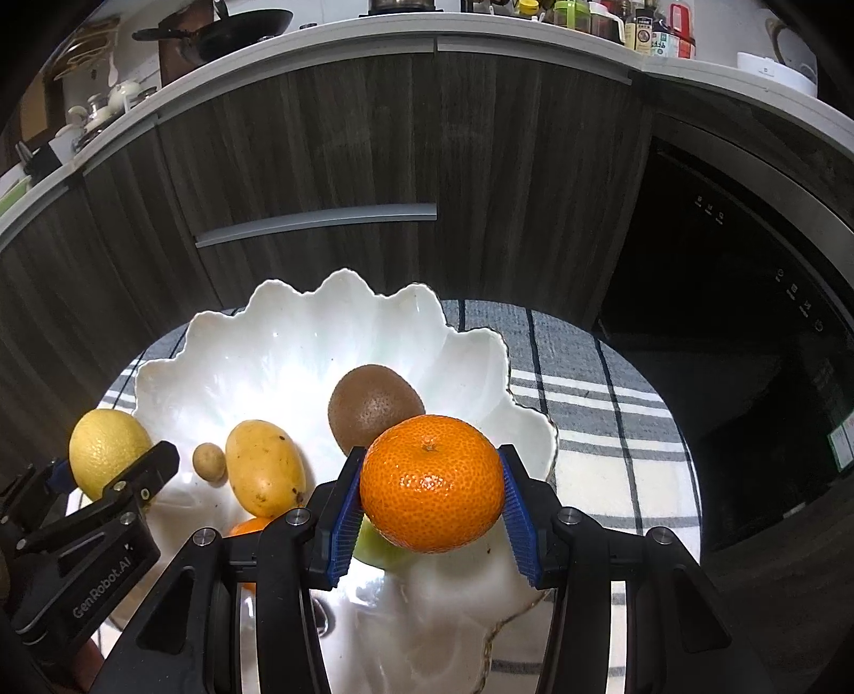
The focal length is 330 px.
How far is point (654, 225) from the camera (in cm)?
46.9
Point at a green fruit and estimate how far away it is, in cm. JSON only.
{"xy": [374, 550], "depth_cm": 14.4}
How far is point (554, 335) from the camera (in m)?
0.28
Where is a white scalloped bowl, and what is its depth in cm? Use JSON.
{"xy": [419, 627], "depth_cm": 13.0}
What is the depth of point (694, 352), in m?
0.41
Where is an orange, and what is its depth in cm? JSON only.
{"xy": [431, 488], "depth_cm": 8.7}
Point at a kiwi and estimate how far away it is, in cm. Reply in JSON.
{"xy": [372, 399], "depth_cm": 17.5}
